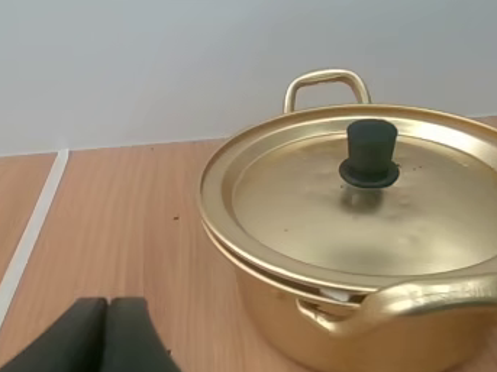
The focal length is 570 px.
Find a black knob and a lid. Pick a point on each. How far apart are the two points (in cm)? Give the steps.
Black knob: at (367, 168), depth: about 26.6 cm
Lid: at (326, 209), depth: about 25.9 cm
Gap in the image plane: about 2.8 cm
Depth gap = 26.6 - 25.9 = 0.7 cm
Total distance = sqrt(gap in the image plane^2 + depth gap^2) = sqrt(2.8^2 + 0.7^2) = 2.9 cm
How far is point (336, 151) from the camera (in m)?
0.30
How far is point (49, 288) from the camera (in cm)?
35.0
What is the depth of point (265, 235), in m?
0.25
